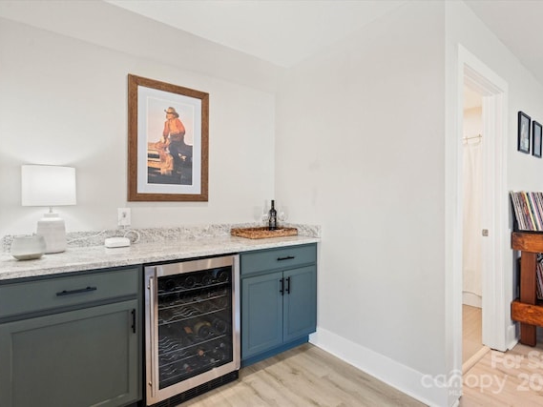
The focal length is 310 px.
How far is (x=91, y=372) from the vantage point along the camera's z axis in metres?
1.63

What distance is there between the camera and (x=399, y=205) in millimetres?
2032

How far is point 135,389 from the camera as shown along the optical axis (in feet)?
5.77

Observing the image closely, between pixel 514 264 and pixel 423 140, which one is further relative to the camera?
pixel 514 264

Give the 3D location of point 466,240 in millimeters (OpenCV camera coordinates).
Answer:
(2356, 450, 3645)

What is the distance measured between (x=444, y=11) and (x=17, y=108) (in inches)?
104

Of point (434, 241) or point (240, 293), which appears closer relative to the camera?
point (434, 241)

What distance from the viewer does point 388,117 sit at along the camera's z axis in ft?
6.86

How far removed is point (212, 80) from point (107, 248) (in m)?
1.66

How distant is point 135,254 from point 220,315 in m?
0.70

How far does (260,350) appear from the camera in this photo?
228 centimetres

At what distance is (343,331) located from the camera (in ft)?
7.92

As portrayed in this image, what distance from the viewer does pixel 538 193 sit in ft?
8.64

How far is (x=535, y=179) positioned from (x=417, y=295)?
7.79ft

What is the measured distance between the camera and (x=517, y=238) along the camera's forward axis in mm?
2557

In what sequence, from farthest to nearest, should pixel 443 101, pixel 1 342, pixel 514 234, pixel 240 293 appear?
1. pixel 514 234
2. pixel 240 293
3. pixel 443 101
4. pixel 1 342

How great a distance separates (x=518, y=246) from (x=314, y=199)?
1787 mm

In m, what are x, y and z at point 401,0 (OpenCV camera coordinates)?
(0.84, -1.31, 1.96)

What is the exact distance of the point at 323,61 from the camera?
2593 millimetres

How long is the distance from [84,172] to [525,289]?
3627 millimetres

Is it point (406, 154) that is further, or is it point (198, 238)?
point (198, 238)

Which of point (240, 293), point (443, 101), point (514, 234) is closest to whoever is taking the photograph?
point (443, 101)

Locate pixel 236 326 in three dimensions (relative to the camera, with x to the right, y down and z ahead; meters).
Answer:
(-0.24, 0.85, 2.15)
